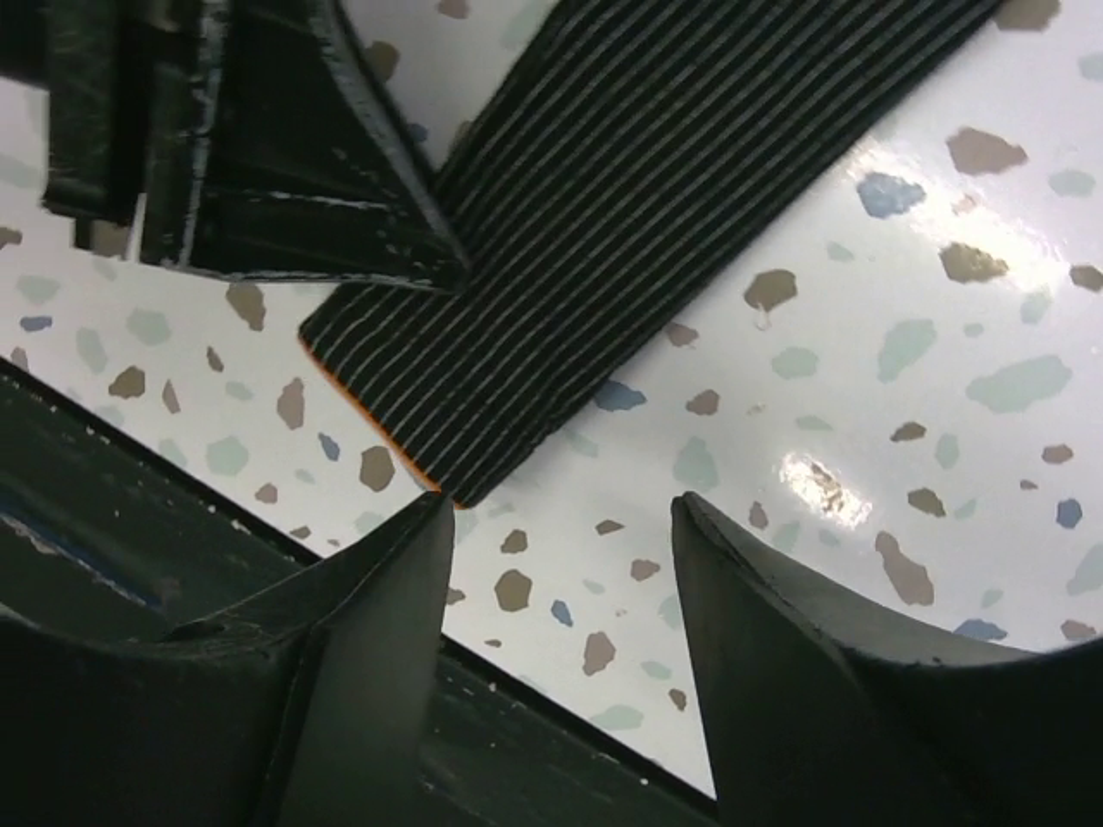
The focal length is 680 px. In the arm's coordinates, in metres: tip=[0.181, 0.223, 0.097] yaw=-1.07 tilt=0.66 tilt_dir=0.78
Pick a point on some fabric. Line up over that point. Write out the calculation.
Fabric: pixel (652, 130)
Going straight down, the gripper lands at: (616, 415)
Offset right in the image ≈ 0.011 m
Offset up in the image ≈ 0.090 m
Image right, in the arm's axes = (cos(yaw), sin(yaw)) = (cos(-1.07), sin(-1.07)) = (0.480, -0.877)
Image up, in the arm's axes = (-sin(yaw), cos(yaw)) = (0.877, 0.480)
Move = offset right * image right + offset up * image up = 0.011 * (0.480, -0.877) + 0.090 * (0.877, 0.480) = (0.084, 0.034) m
New position = tip + move = (0.181, 0.223) + (0.084, 0.034) = (0.265, 0.257) m
Length of the move = sqrt(0.084^2 + 0.034^2) = 0.091 m
Already lined up (within 0.02 m)? 0.091 >= 0.02, so no
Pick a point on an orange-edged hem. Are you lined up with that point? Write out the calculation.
Orange-edged hem: pixel (404, 457)
Going straight down, the gripper lands at: (616, 415)
Offset right in the image ≈ -0.063 m
Offset up in the image ≈ -0.008 m
Image right, in the arm's axes = (cos(yaw), sin(yaw)) = (cos(-1.07), sin(-1.07)) = (0.480, -0.877)
Image up, in the arm's axes = (-sin(yaw), cos(yaw)) = (0.877, 0.480)
Move = offset right * image right + offset up * image up = -0.063 * (0.480, -0.877) + (-0.008) * (0.877, 0.480) = (-0.037, 0.051) m
New position = tip + move = (0.181, 0.223) + (-0.037, 0.051) = (0.144, 0.274) m
Length of the move = sqrt((-0.037)^2 + 0.051^2) = 0.063 m
Lined up (within 0.02 m)? 0.063 >= 0.02, so no
